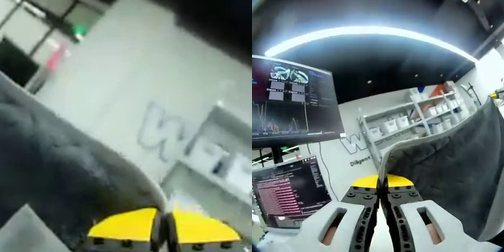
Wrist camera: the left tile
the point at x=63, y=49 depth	292.1 centimetres
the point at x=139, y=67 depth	302.3 centimetres
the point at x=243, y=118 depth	210.6 centimetres
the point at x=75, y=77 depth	305.8 centimetres
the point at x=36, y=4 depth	416.0 centimetres
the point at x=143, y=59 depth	302.5 centimetres
